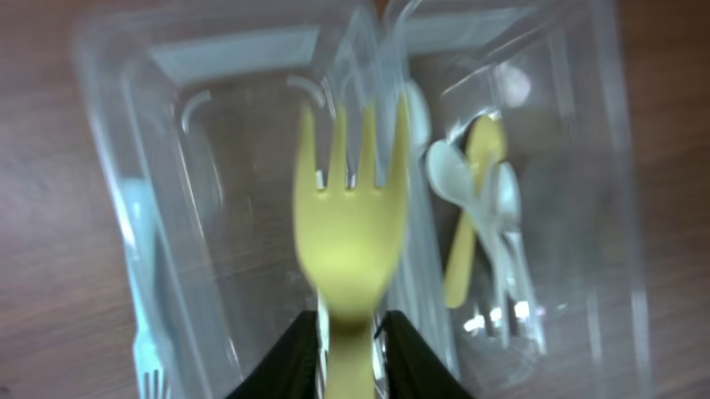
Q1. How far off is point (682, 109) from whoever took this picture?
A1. 35.1 centimetres

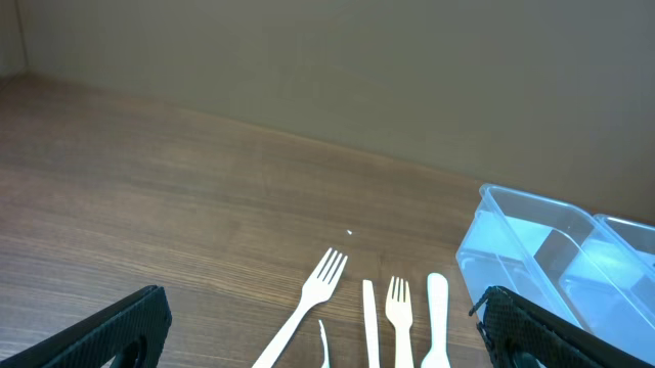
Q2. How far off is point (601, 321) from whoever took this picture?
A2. 34.2 centimetres

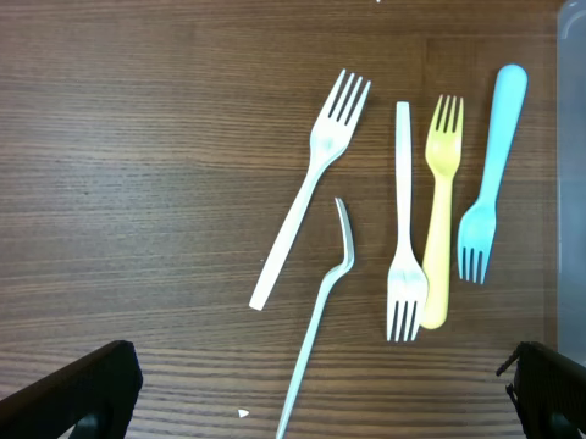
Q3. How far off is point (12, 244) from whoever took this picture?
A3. 27.1 centimetres

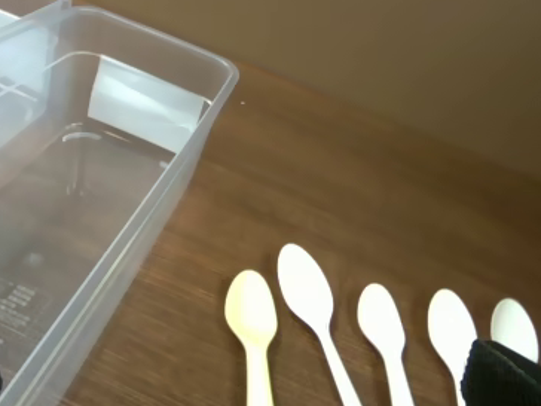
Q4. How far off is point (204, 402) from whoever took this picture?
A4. 25.6 centimetres

